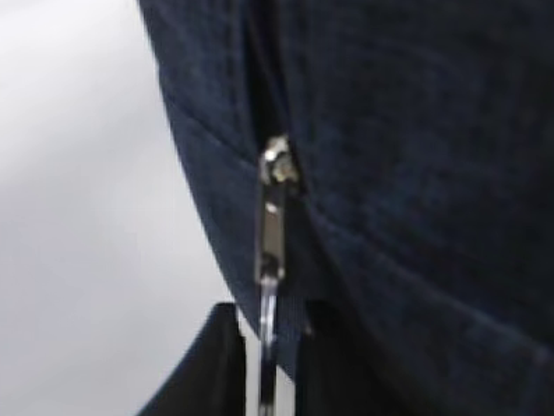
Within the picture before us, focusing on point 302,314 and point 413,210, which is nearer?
point 413,210

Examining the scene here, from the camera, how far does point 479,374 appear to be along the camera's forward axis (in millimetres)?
86

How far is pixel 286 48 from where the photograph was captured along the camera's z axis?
84mm

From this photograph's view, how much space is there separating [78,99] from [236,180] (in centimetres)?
19.3

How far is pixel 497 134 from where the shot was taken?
67 mm

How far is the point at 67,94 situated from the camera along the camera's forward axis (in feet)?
0.957

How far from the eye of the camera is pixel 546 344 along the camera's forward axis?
0.252ft

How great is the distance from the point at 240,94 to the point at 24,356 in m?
0.133

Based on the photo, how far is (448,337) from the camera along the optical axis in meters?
0.087

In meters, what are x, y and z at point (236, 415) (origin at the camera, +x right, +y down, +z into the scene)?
(-0.006, 0.030, 0.099)

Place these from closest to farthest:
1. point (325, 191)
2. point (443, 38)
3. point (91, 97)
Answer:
point (443, 38) → point (325, 191) → point (91, 97)

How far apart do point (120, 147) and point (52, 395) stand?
10.4cm

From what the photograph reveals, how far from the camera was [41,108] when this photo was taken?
287 mm

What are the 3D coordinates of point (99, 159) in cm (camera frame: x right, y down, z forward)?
(-6.6, -1.8, 25.6)

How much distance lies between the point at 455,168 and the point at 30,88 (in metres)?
0.264

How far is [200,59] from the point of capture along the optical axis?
0.330 ft

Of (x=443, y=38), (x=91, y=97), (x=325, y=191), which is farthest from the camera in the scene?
(x=91, y=97)

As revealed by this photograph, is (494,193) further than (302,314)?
No

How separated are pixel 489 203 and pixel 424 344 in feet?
0.089

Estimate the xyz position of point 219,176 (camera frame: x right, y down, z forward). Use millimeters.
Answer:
(-10, -6, 120)

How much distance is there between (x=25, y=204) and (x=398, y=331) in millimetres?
183

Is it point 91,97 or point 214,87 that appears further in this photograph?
point 91,97

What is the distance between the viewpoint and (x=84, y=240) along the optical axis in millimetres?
226
